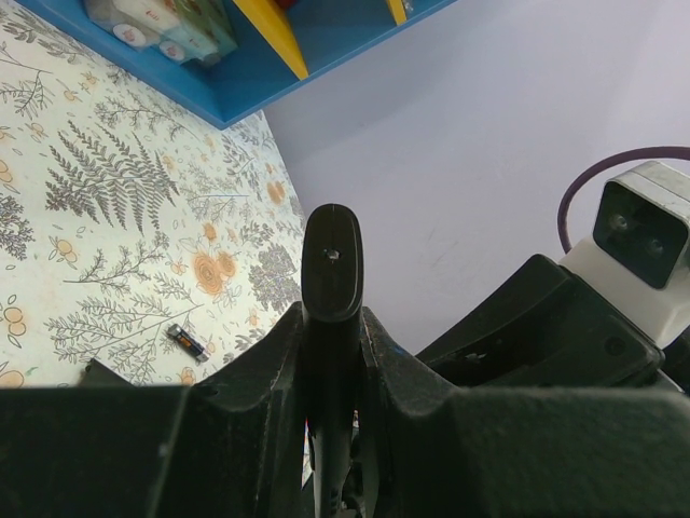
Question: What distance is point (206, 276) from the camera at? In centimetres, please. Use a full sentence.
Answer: The depth of point (206, 276) is 41.3 centimetres.

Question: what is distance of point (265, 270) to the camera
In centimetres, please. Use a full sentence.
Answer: The image puts point (265, 270) at a depth of 53.9 centimetres.

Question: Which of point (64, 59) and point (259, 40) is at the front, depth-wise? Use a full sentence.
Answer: From the camera's viewpoint, the closer of point (64, 59) and point (259, 40) is point (64, 59).

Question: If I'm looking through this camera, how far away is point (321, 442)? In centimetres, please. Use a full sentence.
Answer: In camera coordinates, point (321, 442) has a depth of 11.5 centimetres.

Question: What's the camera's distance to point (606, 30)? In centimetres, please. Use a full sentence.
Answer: Seen from the camera, point (606, 30) lies at a depth of 66.8 centimetres.

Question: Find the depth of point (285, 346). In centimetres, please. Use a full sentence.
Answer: The distance from the camera to point (285, 346) is 9.9 centimetres.

